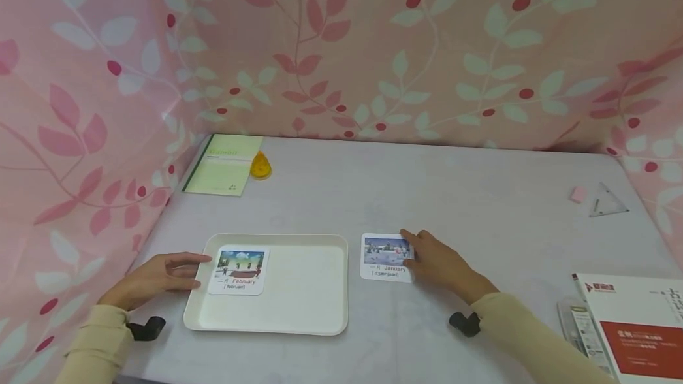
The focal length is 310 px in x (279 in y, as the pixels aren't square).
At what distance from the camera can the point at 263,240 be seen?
611 millimetres

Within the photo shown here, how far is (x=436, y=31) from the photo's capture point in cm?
52.9

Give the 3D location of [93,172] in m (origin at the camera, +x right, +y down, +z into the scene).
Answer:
(-0.363, -0.032, 0.426)

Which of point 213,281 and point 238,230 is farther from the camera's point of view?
point 238,230

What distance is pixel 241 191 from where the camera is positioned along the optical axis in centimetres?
68.6

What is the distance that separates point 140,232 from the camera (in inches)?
22.87

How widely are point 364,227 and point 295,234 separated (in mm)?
139

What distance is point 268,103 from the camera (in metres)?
0.695

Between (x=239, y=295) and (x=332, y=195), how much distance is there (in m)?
0.286

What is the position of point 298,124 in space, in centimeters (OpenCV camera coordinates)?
(-10.8, -18.5, 74.2)

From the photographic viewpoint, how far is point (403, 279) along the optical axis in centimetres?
56.7

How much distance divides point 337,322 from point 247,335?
15.1cm

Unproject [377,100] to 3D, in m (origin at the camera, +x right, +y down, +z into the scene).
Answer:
(0.080, -0.224, 0.675)

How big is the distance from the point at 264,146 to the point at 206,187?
18.1cm

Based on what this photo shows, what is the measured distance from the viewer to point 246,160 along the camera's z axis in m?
0.731

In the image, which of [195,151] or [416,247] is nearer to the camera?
[416,247]

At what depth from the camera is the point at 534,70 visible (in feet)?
1.880

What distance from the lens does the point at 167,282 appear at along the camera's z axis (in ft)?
1.591

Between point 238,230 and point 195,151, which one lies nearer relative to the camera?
point 238,230

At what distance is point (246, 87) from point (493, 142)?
1.940ft

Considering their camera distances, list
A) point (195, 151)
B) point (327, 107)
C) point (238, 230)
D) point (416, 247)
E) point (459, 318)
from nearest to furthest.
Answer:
point (459, 318) → point (416, 247) → point (238, 230) → point (327, 107) → point (195, 151)

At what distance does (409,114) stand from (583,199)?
40.1cm

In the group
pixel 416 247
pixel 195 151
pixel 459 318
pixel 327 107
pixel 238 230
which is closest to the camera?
pixel 459 318
